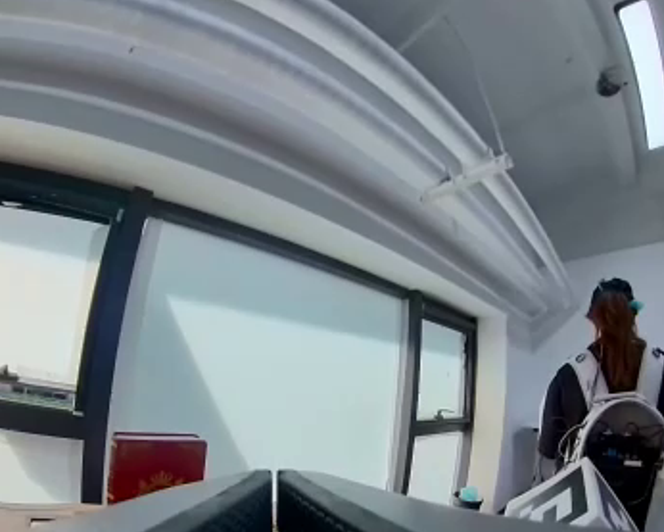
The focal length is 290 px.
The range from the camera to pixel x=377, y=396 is 1.6 m.
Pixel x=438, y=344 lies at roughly 2.0 m from the camera.
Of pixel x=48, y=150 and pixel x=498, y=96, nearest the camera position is pixel x=48, y=150.
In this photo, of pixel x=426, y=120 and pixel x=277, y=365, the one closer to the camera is pixel x=426, y=120.
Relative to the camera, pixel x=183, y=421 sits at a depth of 0.9 m.
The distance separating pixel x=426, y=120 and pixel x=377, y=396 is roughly 1.4 m.
